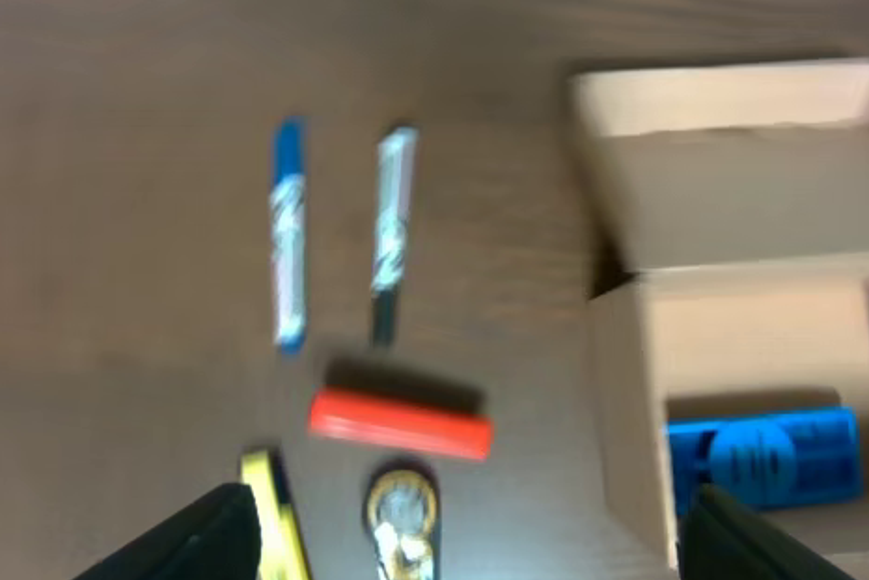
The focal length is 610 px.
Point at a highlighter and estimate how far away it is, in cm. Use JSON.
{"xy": [282, 545], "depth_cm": 34.6}
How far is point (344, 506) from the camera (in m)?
0.364
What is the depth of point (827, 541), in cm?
30.1
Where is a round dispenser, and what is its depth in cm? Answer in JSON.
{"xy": [401, 524], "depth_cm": 35.4}
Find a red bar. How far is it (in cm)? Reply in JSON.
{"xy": [400, 424], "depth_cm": 33.4}
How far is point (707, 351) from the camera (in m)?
0.386
